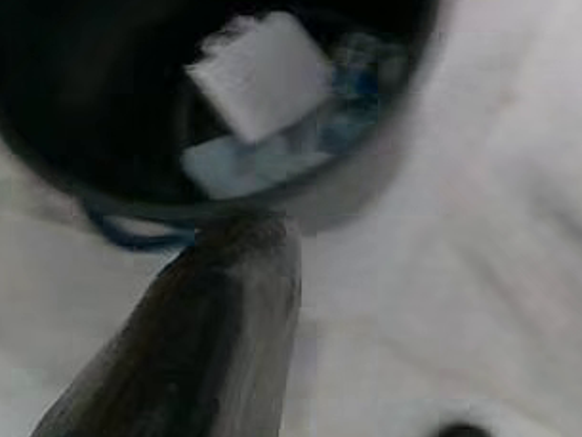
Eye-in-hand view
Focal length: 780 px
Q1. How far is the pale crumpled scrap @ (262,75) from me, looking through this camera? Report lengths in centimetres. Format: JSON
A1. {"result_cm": 68.3}

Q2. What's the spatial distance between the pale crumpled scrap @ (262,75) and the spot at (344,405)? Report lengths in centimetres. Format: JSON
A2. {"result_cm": 29.2}

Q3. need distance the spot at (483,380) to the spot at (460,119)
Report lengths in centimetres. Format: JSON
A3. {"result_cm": 22.7}

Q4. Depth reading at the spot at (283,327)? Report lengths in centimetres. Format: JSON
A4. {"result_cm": 9.6}

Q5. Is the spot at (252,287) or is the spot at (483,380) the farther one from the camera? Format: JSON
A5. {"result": "spot at (483,380)"}

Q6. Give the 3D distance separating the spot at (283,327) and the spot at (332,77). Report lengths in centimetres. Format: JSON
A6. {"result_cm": 60.1}

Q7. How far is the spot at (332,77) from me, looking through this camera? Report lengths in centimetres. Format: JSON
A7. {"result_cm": 68.0}

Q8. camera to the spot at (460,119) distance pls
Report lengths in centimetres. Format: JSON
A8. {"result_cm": 67.7}

